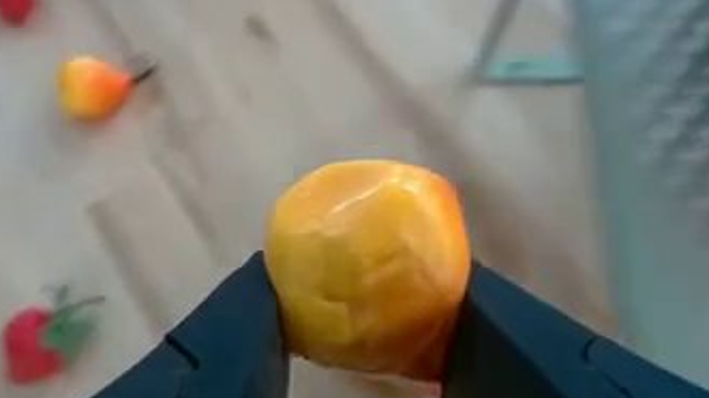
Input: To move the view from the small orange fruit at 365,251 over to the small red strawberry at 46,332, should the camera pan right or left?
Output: left
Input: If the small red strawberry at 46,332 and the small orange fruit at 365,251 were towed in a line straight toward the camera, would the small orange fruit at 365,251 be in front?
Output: yes
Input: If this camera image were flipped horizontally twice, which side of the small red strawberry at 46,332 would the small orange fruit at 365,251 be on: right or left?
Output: right
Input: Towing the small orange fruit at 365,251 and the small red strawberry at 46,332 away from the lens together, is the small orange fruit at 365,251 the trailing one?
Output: yes
